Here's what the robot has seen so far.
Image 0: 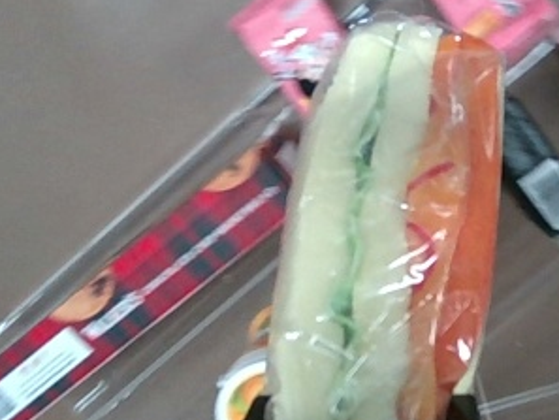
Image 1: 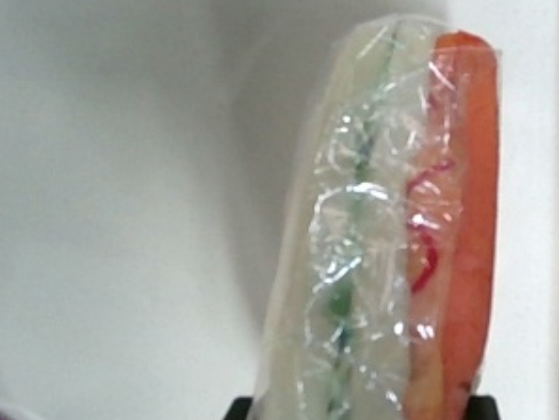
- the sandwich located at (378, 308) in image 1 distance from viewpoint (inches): 5.5
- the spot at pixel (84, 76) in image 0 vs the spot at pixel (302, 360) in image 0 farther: spot at pixel (84, 76) in image 0
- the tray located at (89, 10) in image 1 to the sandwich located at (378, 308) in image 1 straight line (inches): 6.8
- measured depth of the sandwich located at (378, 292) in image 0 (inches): 5.8
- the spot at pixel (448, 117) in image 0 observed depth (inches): 6.6
